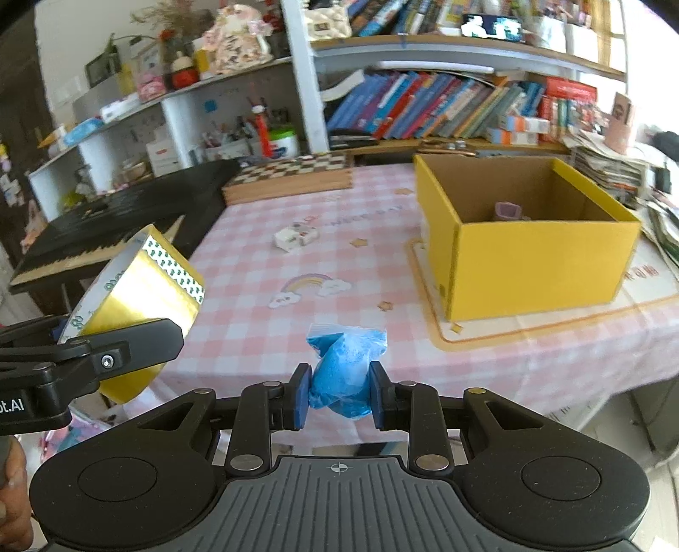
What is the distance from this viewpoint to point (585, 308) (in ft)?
0.986

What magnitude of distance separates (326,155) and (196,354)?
558mm

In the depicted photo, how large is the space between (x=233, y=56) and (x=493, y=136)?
688 mm

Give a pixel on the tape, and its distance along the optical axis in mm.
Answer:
(136, 306), 112 mm

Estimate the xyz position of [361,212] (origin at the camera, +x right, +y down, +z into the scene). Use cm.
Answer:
(3.5, -14.4, 54.7)

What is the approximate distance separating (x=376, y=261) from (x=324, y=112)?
0.554 m

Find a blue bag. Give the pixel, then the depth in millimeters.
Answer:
(344, 374), 131 millimeters

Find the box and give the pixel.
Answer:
[535,263]

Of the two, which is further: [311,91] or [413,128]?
[413,128]

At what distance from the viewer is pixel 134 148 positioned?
0.963m

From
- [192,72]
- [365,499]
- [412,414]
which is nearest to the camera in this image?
[365,499]

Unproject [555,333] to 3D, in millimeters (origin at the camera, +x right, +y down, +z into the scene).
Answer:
(234, 43, 288)

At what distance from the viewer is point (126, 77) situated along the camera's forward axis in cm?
74.0

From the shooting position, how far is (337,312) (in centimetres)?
36.1

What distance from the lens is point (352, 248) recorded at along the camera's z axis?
460mm

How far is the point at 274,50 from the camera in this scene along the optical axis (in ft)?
1.968

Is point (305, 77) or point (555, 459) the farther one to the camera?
point (305, 77)

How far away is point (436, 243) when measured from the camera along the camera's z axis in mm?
346

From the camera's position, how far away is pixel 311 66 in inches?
23.22

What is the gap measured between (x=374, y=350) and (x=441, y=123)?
0.815 m
